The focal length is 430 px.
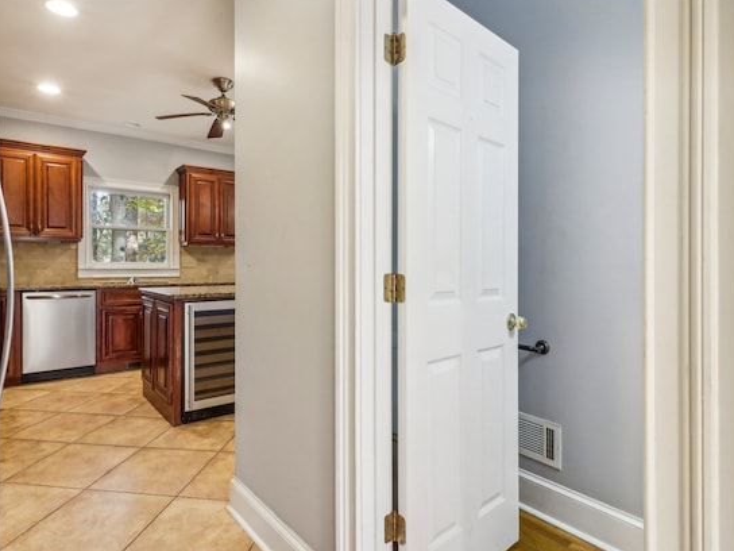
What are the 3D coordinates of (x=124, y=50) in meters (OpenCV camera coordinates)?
(-1.82, -1.69, 3.16)

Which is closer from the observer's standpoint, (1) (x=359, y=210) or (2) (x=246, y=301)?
(1) (x=359, y=210)

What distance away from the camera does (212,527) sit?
6.12 ft

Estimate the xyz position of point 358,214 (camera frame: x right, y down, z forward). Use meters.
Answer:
(-0.03, -0.18, 1.29)

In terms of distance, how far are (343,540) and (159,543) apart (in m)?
0.95

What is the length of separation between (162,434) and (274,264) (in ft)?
6.42

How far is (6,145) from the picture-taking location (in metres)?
4.02

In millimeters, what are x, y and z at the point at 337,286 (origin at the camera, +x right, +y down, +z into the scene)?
(-92, 36, 1331)

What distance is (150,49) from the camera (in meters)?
3.15

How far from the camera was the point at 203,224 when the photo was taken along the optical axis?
530 cm

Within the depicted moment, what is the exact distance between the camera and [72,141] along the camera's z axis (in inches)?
184

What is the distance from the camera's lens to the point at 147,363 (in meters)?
3.55

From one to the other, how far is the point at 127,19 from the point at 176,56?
532 millimetres

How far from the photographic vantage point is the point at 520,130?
2104 mm

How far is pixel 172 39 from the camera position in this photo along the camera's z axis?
303 cm

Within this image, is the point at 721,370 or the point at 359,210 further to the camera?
the point at 359,210

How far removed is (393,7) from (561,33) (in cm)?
94

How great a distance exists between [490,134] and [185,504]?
216 cm

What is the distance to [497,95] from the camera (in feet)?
5.65

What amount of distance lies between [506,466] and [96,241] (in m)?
5.03

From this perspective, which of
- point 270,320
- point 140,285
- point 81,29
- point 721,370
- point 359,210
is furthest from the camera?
point 140,285

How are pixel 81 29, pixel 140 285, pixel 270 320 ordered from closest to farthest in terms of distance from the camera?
pixel 270 320 < pixel 81 29 < pixel 140 285

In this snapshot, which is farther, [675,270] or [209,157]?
[209,157]
